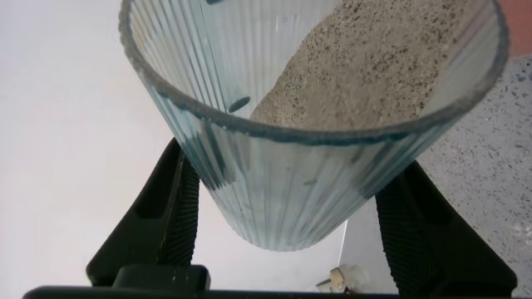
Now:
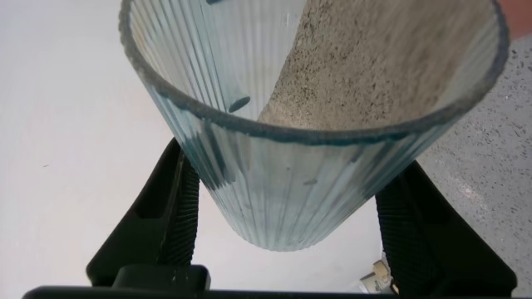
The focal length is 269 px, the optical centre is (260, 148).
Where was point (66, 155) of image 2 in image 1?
[14, 129]
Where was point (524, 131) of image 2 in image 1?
[497, 154]
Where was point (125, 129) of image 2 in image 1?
[90, 107]
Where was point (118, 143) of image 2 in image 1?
[80, 122]
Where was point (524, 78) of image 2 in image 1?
[506, 102]
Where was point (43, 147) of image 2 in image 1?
out of view
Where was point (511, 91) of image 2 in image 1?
[491, 114]
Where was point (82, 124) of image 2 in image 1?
[39, 96]
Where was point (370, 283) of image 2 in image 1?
[325, 289]
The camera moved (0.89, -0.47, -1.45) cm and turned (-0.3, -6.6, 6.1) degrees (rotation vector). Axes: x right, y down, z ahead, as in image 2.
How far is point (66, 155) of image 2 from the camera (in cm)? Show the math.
In image 1: (14, 129)
Lens distortion: small
Without the rotation = (14, 129) rotated by (0.3, 6.6, -6.1) degrees = (65, 152)
Disparity in y = 152 − 155 = -3 px, too small to triangulate
Estimated depth ≈ 36.8 cm
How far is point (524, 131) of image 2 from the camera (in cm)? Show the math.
In image 1: (497, 154)
Lens distortion: small
Without the rotation = (497, 154) rotated by (0.3, 6.6, -6.1) degrees = (558, 123)
Disparity in x = 558 − 524 = 34 px
Pixels from centre = 558 − 260 = 298 px
Depth = (focal length × move right − pixels from centre × move ahead) / disparity = (269 × 0.89 − 298 × (-1.45)) / 34 = (239.41 − (-432.1)) / 34 = 671.51 / 34 = 19.8 cm
